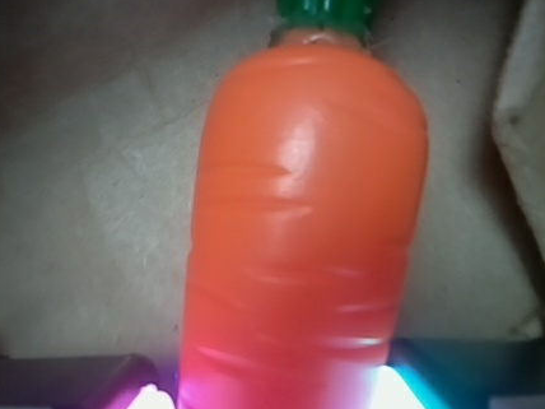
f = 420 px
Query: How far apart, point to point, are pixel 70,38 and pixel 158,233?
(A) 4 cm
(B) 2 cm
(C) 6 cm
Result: A
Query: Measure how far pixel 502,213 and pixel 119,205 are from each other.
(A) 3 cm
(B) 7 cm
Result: B
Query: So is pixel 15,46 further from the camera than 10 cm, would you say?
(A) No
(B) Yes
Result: A
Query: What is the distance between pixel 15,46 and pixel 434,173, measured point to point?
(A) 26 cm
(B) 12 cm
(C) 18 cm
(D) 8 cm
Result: D
